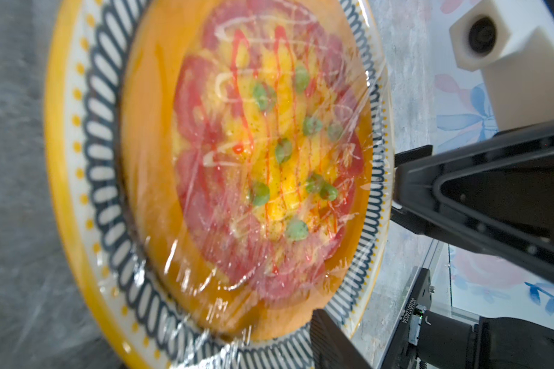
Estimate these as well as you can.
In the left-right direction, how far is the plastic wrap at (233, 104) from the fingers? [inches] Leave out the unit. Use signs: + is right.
-0.2

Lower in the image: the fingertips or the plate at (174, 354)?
the plate at (174, 354)

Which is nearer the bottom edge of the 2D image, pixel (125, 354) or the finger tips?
pixel (125, 354)

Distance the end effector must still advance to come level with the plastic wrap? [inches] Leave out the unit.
1.3

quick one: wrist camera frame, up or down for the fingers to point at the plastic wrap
up

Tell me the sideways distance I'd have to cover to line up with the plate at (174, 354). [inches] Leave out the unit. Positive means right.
-0.9

